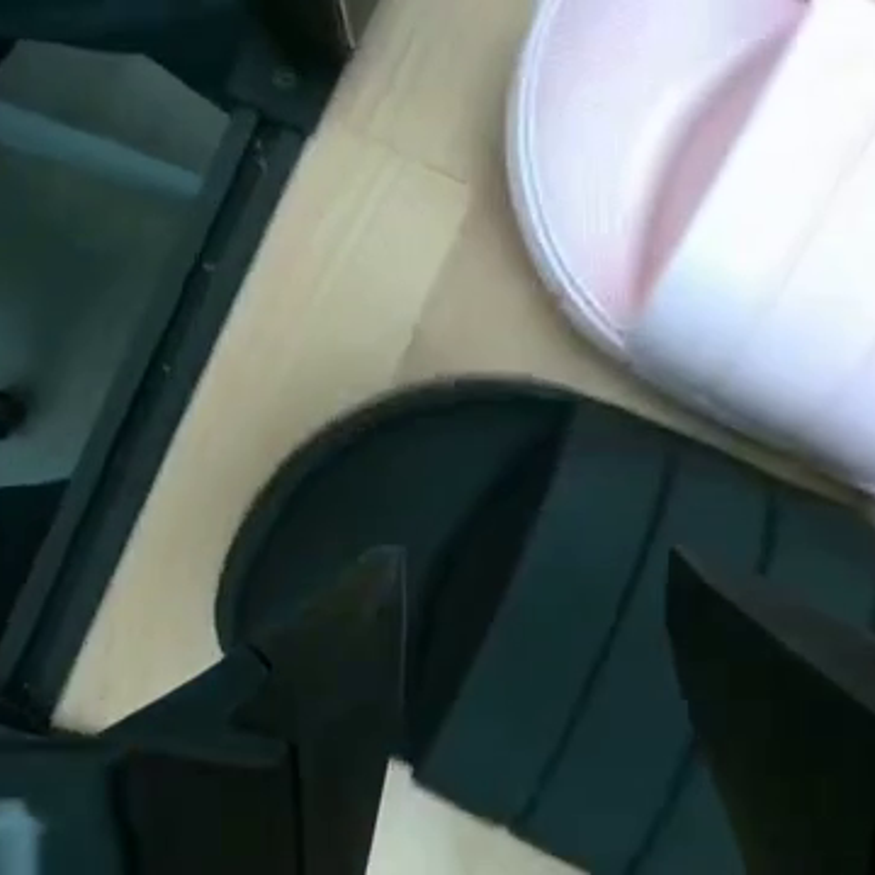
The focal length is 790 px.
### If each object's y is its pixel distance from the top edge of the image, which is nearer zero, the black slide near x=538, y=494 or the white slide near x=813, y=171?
the white slide

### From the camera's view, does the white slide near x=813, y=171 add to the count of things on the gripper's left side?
no

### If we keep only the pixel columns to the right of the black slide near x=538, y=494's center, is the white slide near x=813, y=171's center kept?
yes

